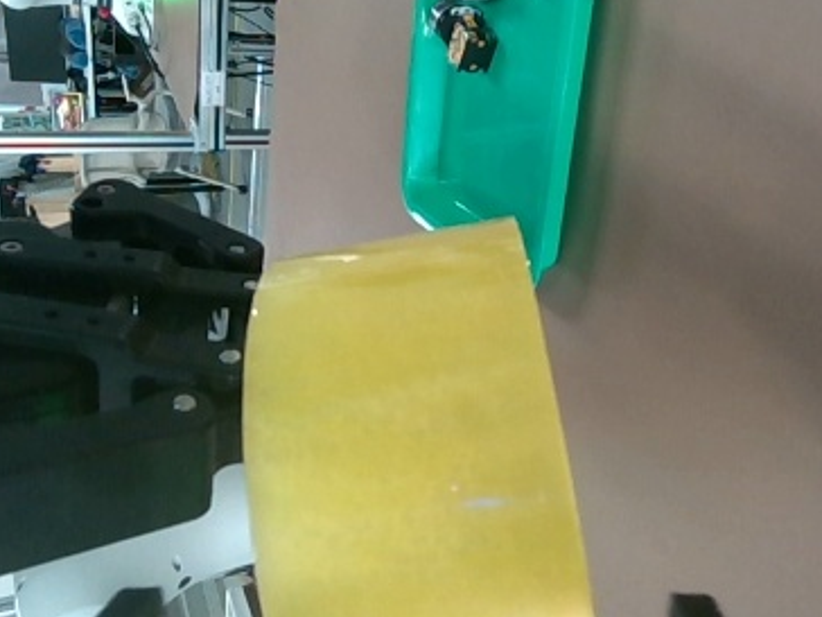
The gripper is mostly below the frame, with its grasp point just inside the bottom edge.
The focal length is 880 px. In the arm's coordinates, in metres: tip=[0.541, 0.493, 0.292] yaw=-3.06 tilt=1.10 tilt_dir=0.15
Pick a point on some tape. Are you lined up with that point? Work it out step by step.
Tape: pixel (412, 475)
Going straight down, the gripper lands: right of the image
Gap right in the image ≈ 0.022 m (as if seen from straight overhead; perspective puts the point's pixel left of the landing spot)
Gap up in the image ≈ 0.037 m
Image right, in the arm's axes = (cos(yaw), sin(yaw)) = (cos(-3.06), sin(-3.06)) = (-0.997, -0.082)
Image up, in the arm's axes = (-sin(yaw), cos(yaw)) = (0.082, -0.997)
Move = gap right × image right + gap up × image up = 0.022 × (-0.997, -0.082) + 0.037 × (0.082, -0.997) = (-0.019, -0.039) m
Goal = tip + move = (0.541, 0.493) + (-0.019, -0.039) = (0.522, 0.454) m
Distance to move = √((-0.019)² + (-0.039)²) = 0.043 m
Lined up (within 0.02 m)? 0.043 ≥ 0.02, so no
